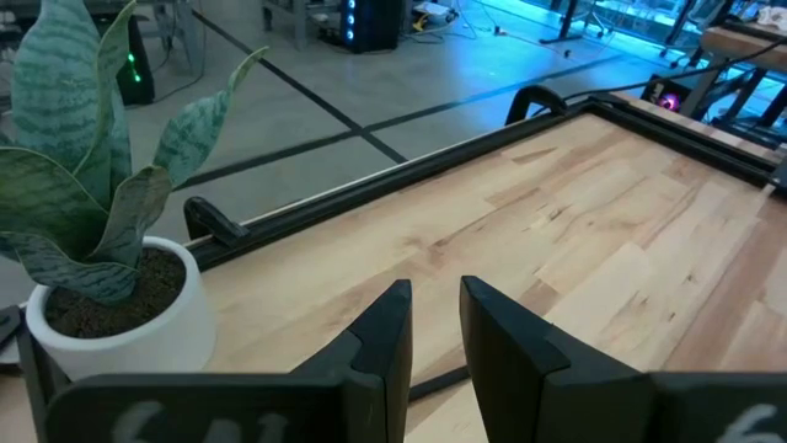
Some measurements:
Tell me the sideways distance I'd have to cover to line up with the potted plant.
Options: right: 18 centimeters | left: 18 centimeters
left: 18 centimeters
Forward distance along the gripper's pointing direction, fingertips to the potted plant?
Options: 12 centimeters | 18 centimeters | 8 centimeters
12 centimeters
